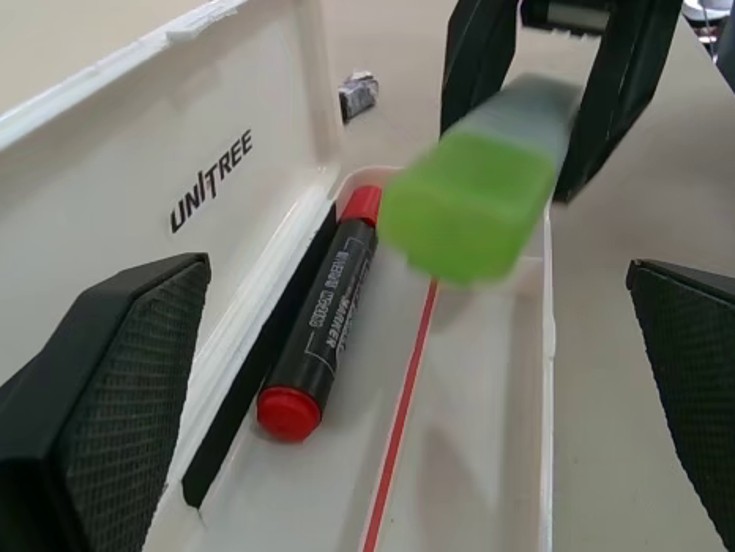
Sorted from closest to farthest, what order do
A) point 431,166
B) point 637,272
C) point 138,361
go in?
1. point 138,361
2. point 637,272
3. point 431,166

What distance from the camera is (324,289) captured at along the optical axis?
213mm

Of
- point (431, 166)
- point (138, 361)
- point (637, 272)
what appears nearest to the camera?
point (138, 361)

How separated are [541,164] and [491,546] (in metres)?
0.09

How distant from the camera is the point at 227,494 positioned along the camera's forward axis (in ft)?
0.56

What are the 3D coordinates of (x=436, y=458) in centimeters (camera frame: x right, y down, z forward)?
(1.9, 5.1, 17.4)

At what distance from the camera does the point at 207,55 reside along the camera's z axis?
0.568 ft

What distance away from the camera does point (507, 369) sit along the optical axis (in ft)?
0.64

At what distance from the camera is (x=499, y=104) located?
169 millimetres

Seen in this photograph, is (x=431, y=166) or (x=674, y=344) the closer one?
(x=674, y=344)

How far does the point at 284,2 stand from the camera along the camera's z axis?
0.730 feet

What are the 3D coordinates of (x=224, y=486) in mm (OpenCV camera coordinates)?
(-39, 58, 173)

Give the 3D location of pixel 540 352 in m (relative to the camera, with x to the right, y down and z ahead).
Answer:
(0.055, 0.024, 0.197)

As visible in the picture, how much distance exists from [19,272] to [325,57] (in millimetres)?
177

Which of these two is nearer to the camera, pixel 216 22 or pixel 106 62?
pixel 106 62

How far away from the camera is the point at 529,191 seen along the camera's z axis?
0.13 metres

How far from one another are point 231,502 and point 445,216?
3.84 inches

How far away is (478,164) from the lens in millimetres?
141

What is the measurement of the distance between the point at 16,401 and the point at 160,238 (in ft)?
0.35

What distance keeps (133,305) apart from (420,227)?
7.5cm

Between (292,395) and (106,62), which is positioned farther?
(292,395)

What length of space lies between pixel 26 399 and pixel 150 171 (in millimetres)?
104

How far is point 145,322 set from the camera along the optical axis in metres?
0.08
